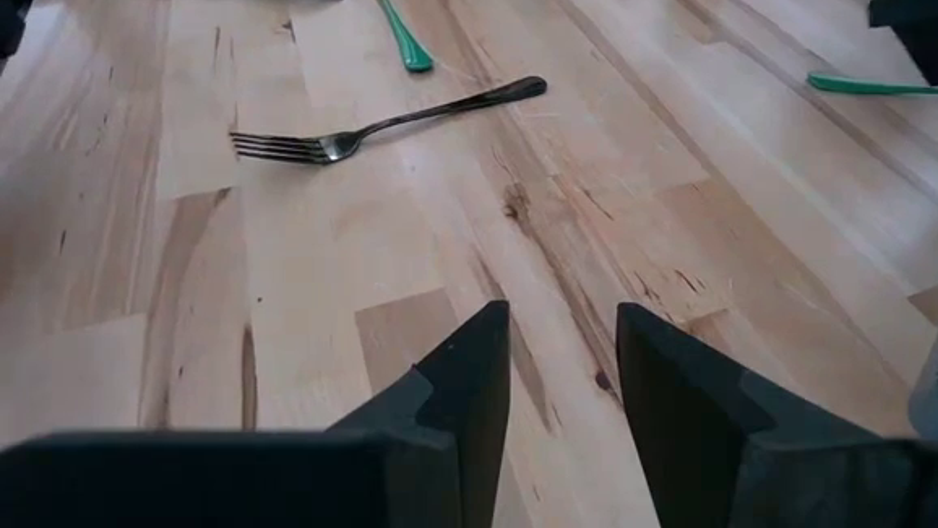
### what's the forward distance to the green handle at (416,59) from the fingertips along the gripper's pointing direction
30.7 centimeters.

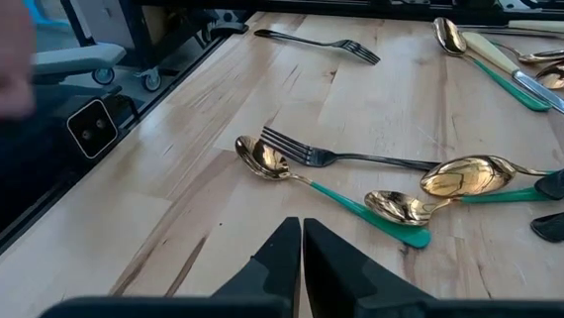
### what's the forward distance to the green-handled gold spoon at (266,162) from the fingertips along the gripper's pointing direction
16.6 centimeters.

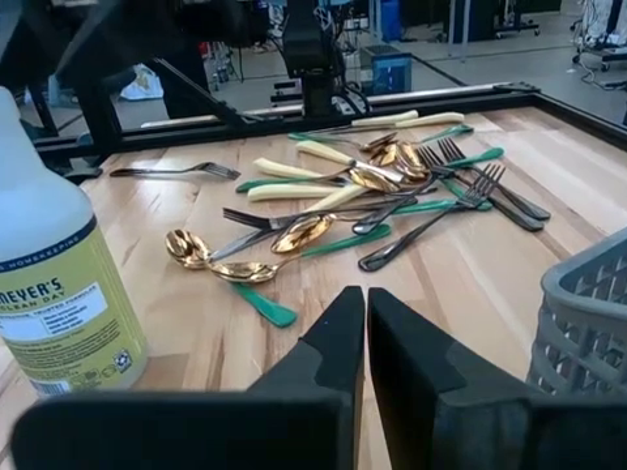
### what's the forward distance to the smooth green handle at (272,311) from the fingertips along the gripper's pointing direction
18.7 centimeters.

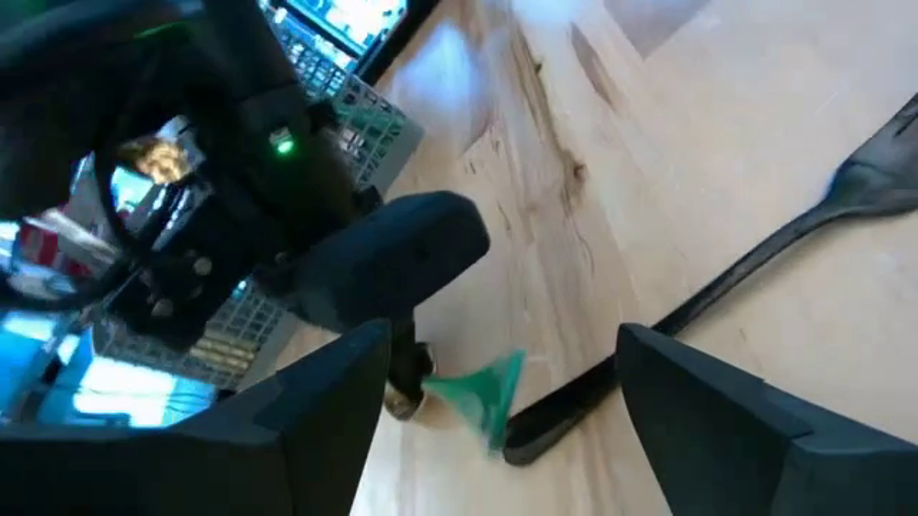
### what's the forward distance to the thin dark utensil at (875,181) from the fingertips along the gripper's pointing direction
2.1 centimeters.

